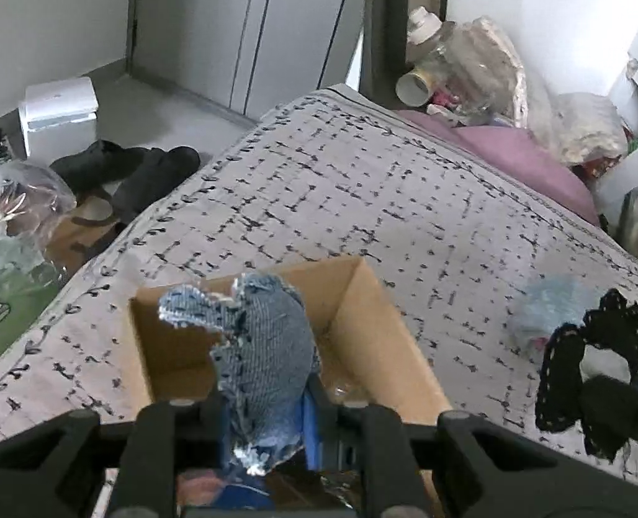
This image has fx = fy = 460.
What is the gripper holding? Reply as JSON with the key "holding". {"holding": "blue denim fabric"}
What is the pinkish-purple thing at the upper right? It looks like a pillow or cushion lying at the edge of the bed.
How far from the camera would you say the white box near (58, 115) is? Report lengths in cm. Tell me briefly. 99.5 centimetres.
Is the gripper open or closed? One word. Closed
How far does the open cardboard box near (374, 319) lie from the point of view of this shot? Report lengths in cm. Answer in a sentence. I'd say 29.8 centimetres.
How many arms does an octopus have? An octopus has eight arms.
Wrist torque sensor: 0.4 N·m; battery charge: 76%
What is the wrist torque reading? The wrist torque reading is 0.4 N·m.
